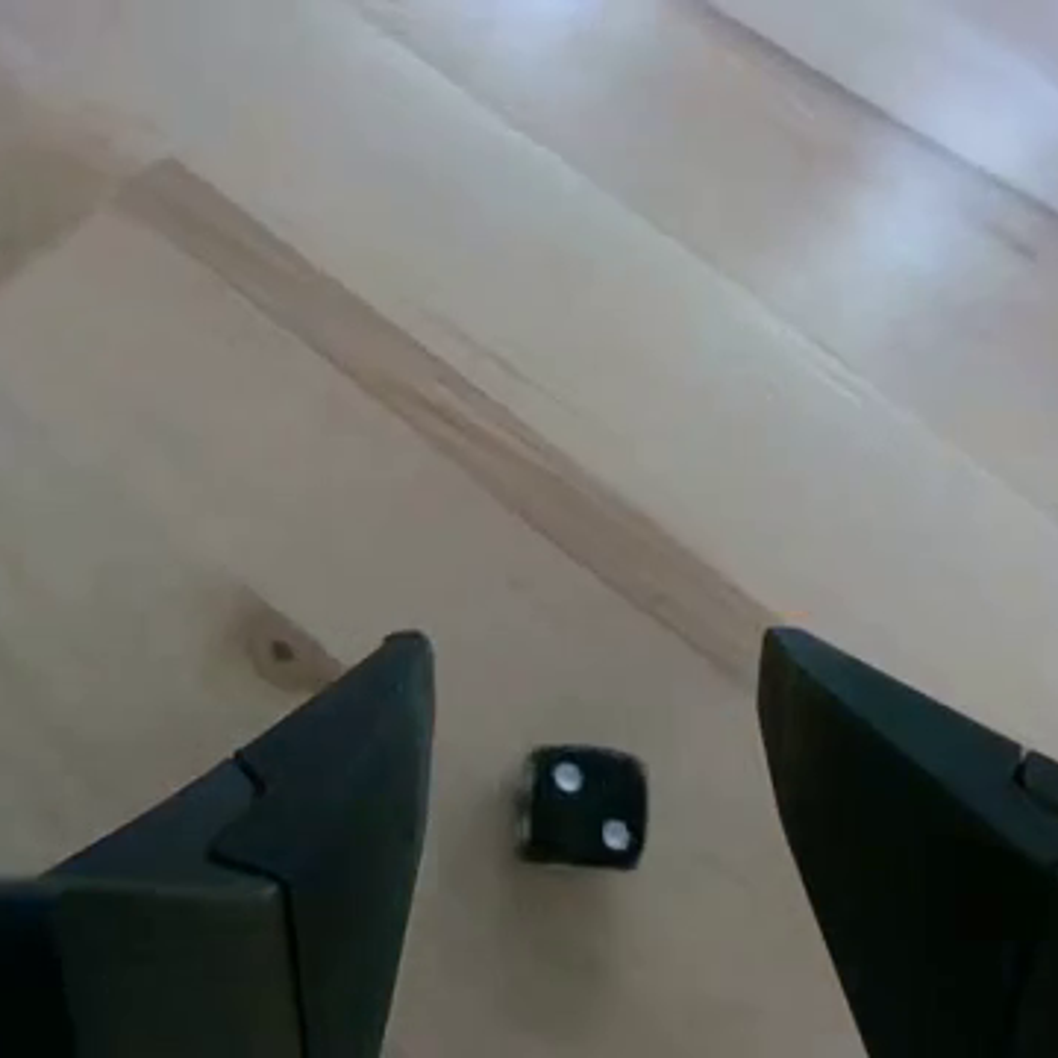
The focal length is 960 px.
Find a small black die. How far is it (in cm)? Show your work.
Position in the image: (586, 806)
Opposite edges: (521, 801), (644, 811)
Apparent size = sqrt((644 - 521)^2 + (811 - 801)^2) = 123 px
True size: about 1.5 cm
Distance = focal length * true size / apparent size = 960 * 1.5 / 123 = 11.7 cm
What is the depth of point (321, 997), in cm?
6.7
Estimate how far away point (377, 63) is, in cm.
15.8
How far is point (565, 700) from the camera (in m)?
0.126
